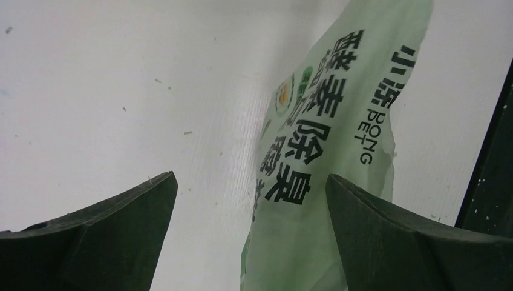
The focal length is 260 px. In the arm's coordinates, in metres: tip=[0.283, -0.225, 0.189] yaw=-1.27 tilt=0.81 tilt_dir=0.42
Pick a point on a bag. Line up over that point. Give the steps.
Bag: pixel (326, 131)
Spot straight below the gripper: (255, 173)
Offset right in the picture: about 0.041 m
Offset up in the picture: about 0.026 m
Picture right, in the arm's axes = (cos(yaw), sin(yaw)) = (cos(-1.27), sin(-1.27)) = (0.296, -0.955)
Picture up, in the arm's axes = (-sin(yaw), cos(yaw)) = (0.955, 0.296)
Move = offset right * picture right + offset up * picture up = 0.041 * (0.296, -0.955) + 0.026 * (0.955, 0.296) = (0.037, -0.031) m
Target = tip + move = (0.283, -0.225) + (0.037, -0.031) = (0.320, -0.256) m
Length of the move = sqrt(0.037^2 + (-0.031)^2) = 0.048 m
Already lined up (within 0.02 m)? 0.048 >= 0.02, so no
